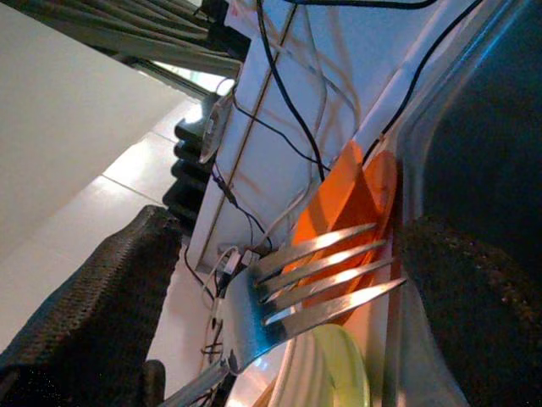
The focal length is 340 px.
| point [396, 108] camera depth | 18.3 inches |
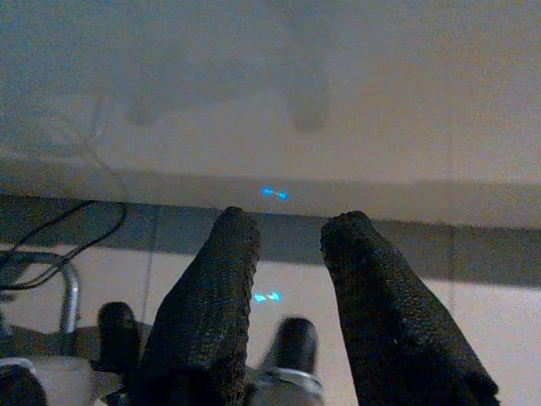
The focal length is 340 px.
| point [141, 214] camera depth | 26.2 inches |
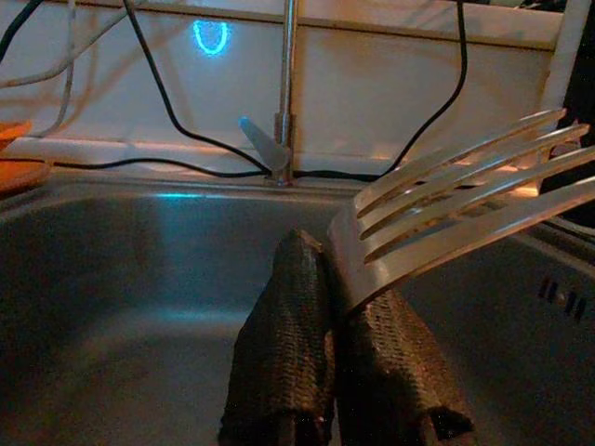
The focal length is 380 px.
| point [83, 186] camera depth | 15.8 inches |
